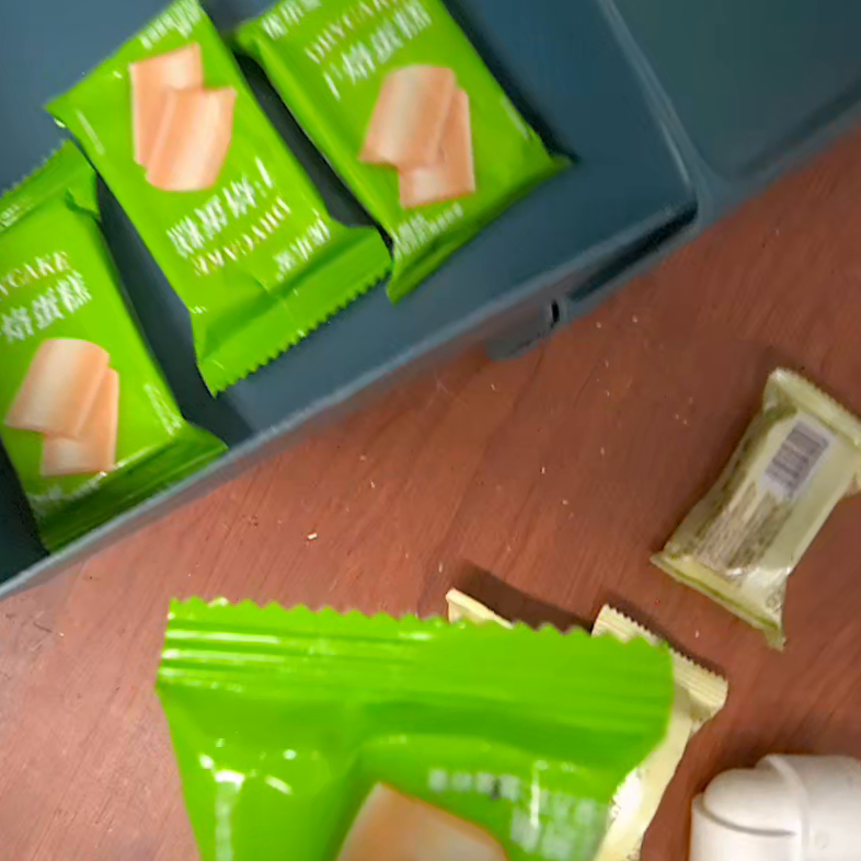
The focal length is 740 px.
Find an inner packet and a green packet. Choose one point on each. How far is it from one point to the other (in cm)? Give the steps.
Inner packet: at (265, 266), depth ~ 18.1 cm
Green packet: at (360, 47), depth ~ 18.1 cm
Offset across the image ~ 5.5 cm
Depth offset = 18.1 - 18.1 = 0.0 cm
Total distance = sqrt(offset across the image**2 + depth offset**2) = sqrt(5.5**2 + 0.0**2) = 5.5 cm
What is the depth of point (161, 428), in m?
0.183
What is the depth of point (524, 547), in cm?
27.4
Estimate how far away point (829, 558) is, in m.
0.281
